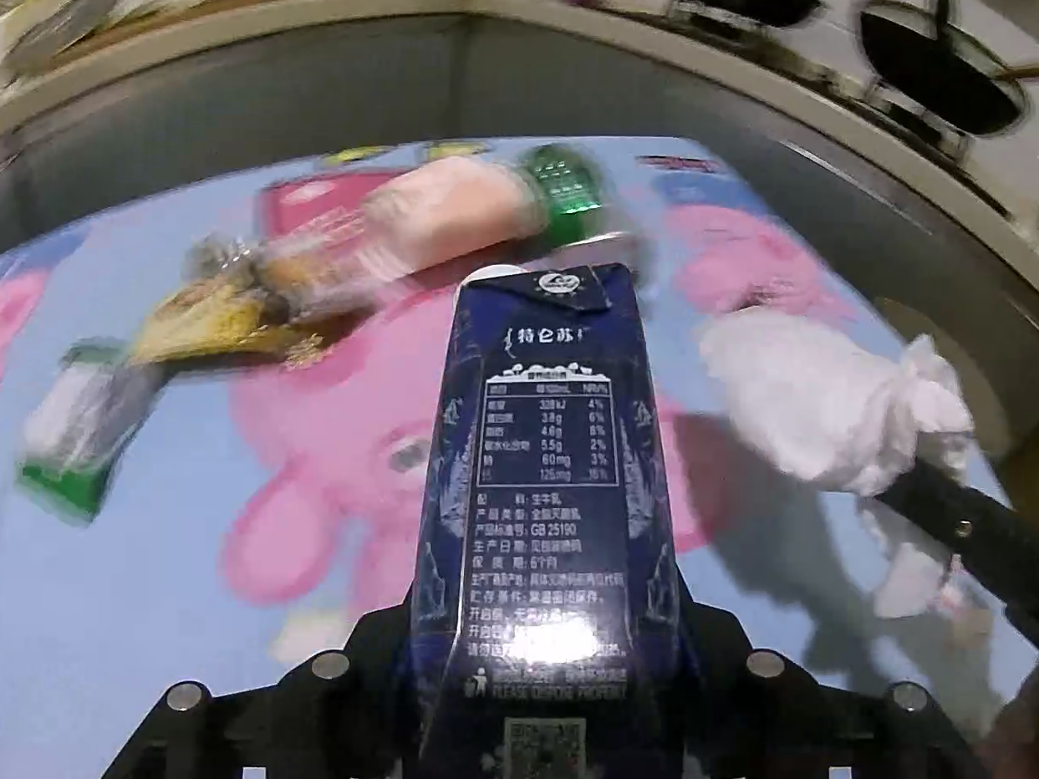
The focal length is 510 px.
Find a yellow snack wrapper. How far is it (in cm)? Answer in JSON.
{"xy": [219, 321], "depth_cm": 20.1}
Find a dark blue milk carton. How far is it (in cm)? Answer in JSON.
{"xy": [545, 521], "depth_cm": 8.3}
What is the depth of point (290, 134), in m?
0.588
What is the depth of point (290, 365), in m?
0.213
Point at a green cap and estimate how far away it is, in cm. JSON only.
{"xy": [567, 196], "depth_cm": 23.1}
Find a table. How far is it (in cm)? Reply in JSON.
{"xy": [135, 613], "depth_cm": 13.7}
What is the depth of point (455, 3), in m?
0.617
